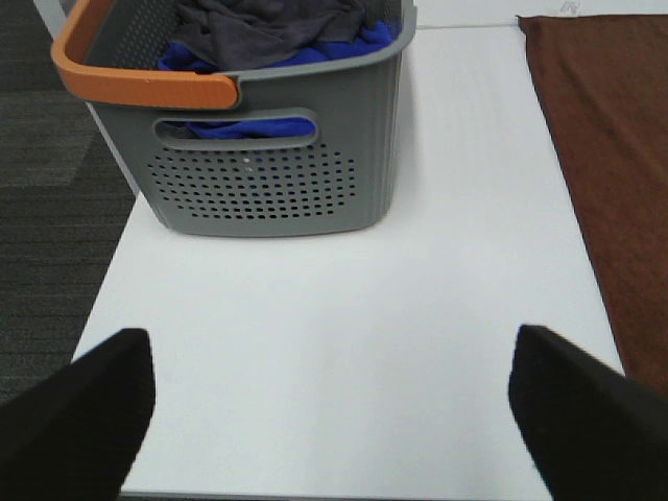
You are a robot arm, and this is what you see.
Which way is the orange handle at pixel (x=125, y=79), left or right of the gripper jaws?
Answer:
left
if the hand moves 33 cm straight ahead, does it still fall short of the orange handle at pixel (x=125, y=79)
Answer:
no
